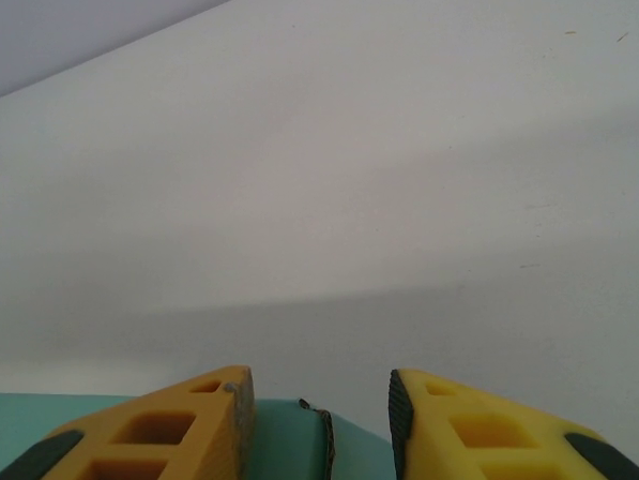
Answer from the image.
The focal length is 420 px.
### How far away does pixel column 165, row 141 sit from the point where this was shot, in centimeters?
It's 37.9 centimeters away.

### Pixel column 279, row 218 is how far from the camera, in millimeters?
About 271 millimeters from the camera.

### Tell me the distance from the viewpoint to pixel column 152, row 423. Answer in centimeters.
That's 7.4 centimeters.

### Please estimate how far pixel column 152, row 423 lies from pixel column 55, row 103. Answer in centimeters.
~60.0 centimeters

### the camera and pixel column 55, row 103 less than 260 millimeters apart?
no

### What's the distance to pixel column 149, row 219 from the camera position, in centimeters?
About 32.6 centimeters.

